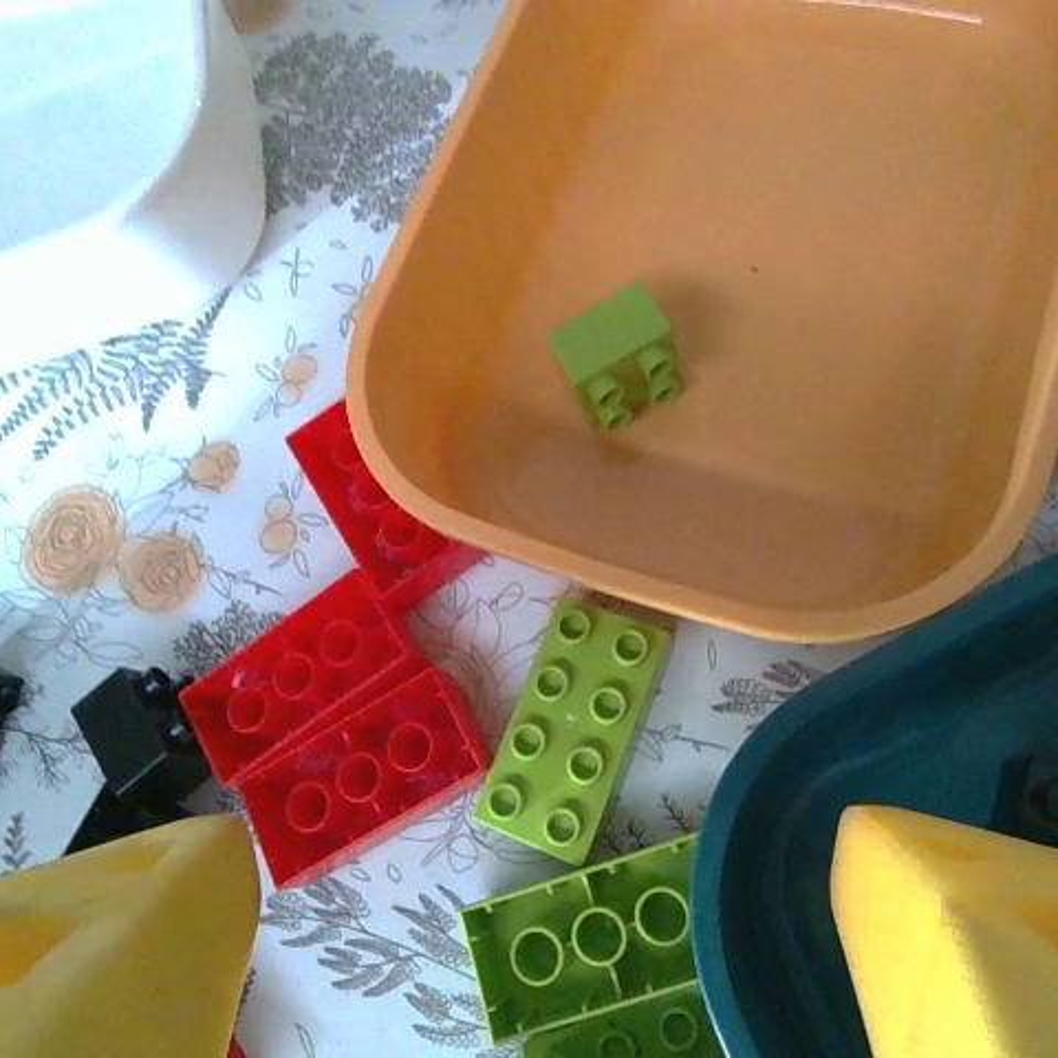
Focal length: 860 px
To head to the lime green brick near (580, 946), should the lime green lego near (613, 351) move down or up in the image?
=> down
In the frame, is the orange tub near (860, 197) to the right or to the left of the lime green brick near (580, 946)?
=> right
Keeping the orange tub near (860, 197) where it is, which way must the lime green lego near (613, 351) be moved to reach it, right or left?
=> right
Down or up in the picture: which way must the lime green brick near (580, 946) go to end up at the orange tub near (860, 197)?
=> up
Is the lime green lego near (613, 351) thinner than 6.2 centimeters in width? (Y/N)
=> Y
